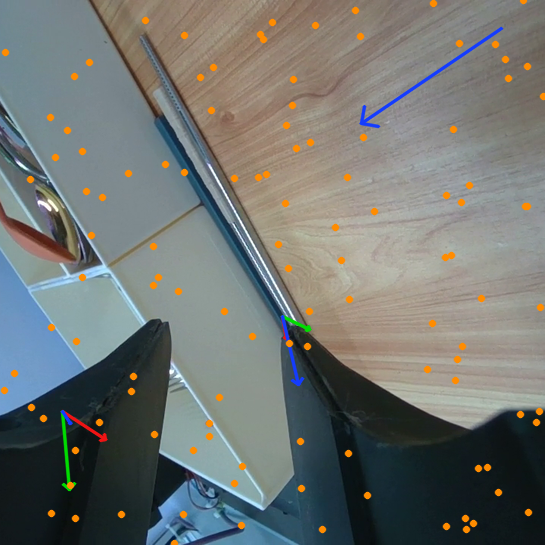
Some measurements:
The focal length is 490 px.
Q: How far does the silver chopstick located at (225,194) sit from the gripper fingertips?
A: 5.0 in.
